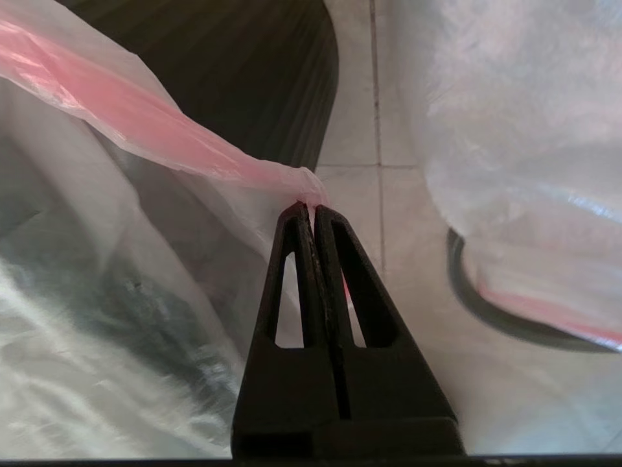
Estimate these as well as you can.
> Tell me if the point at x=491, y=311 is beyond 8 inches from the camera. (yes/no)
Yes.
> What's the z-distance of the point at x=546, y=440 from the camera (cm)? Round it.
63 centimetres.
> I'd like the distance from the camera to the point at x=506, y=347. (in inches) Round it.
19 inches.
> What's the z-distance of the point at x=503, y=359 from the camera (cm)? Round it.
50 centimetres.
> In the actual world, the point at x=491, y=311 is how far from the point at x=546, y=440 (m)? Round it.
0.33 metres.
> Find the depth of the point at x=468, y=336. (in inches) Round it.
19 inches.
